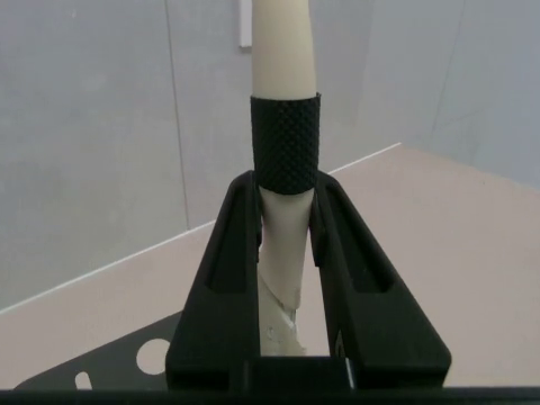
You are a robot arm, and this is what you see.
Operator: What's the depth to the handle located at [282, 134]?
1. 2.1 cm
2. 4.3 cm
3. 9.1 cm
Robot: 3
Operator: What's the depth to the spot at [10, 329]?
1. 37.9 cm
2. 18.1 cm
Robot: 1
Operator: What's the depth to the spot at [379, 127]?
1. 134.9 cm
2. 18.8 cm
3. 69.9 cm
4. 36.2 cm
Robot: 3
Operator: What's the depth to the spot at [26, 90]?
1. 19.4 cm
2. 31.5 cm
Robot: 2
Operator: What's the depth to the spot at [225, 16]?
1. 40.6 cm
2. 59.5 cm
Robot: 1
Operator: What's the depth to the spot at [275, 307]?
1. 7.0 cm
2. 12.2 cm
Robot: 2
